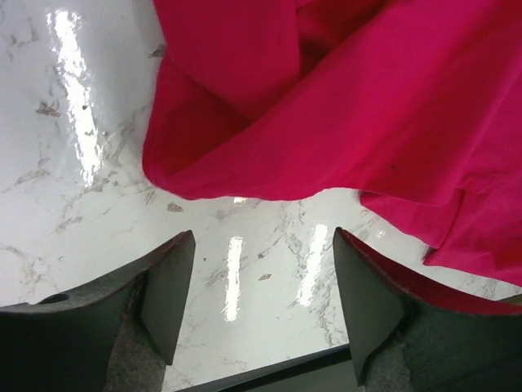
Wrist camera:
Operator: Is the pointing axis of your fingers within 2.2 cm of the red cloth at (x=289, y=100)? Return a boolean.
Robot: false
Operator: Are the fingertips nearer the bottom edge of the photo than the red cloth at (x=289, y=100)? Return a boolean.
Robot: true
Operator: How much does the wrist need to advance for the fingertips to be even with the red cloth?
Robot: 6 cm
